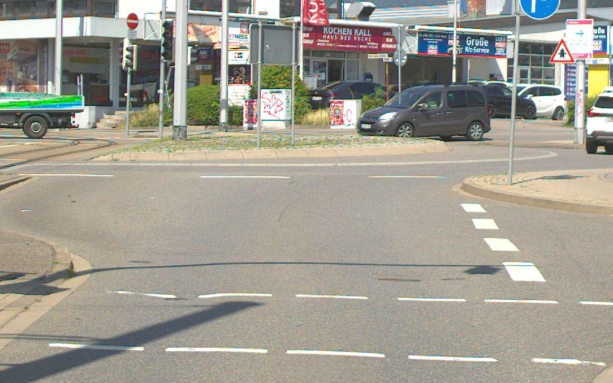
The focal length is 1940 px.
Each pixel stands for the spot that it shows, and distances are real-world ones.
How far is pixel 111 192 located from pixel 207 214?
13.2 ft

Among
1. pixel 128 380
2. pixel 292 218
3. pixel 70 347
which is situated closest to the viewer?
pixel 128 380

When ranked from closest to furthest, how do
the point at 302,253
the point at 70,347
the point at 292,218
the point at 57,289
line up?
the point at 70,347 → the point at 57,289 → the point at 302,253 → the point at 292,218

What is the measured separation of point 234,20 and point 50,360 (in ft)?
219

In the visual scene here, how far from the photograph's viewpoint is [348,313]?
1349cm

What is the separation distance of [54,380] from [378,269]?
22.5ft

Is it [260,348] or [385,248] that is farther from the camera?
[385,248]

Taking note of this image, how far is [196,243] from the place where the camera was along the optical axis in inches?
741

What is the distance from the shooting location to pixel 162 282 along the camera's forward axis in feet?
49.9

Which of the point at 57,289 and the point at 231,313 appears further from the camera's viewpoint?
the point at 57,289

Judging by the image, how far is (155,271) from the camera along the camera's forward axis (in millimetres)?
16020

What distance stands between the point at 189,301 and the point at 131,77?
63.6 m

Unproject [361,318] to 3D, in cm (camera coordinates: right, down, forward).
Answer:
(37, 86, 1314)

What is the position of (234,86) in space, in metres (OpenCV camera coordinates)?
(-2.68, -3.90, 72.78)

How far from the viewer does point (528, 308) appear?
557 inches

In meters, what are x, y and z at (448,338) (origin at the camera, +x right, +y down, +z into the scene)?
(0.90, 0.92, 12.27)

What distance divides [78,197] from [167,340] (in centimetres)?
1433

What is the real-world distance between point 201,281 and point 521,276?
9.31ft

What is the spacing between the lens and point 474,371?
11.0 m

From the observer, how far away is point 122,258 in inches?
674

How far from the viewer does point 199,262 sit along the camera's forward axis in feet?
55.3

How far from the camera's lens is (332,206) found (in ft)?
82.8

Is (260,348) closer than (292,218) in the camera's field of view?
Yes
